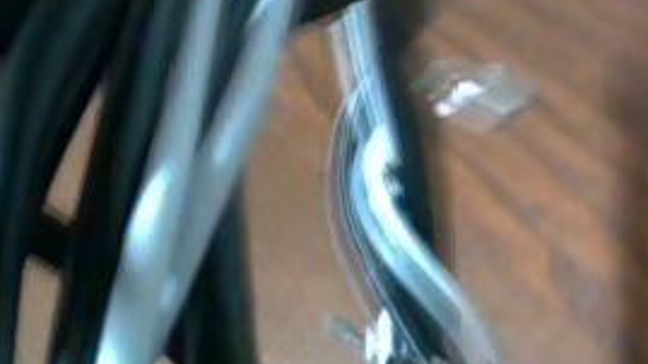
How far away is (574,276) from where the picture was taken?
8.94 inches

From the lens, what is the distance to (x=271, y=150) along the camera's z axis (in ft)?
0.909

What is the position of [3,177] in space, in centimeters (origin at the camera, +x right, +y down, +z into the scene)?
(-3.6, 0.0, 8.2)

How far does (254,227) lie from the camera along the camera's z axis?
0.268 metres

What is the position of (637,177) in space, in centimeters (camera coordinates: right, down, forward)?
(8.0, -0.2, 23.1)

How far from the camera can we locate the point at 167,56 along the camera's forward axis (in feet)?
0.326

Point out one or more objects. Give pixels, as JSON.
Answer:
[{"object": "cables", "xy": [155, 218]}]

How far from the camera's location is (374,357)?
0.776 feet

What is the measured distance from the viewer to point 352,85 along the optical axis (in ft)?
0.893

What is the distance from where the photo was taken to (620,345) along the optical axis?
0.713ft

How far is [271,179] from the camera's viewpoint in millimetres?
273
